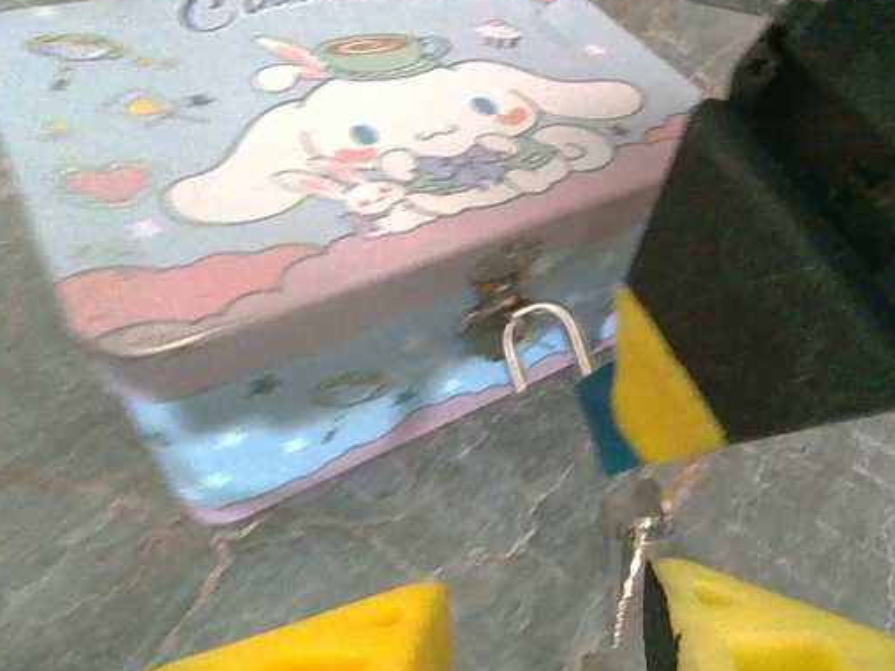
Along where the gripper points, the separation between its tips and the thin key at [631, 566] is 0.072 meters.
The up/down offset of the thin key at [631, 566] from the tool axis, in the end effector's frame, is 0.063 meters down.
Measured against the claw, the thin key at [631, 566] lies right.
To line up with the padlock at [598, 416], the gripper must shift right.
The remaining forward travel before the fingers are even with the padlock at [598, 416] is 0.070 meters.
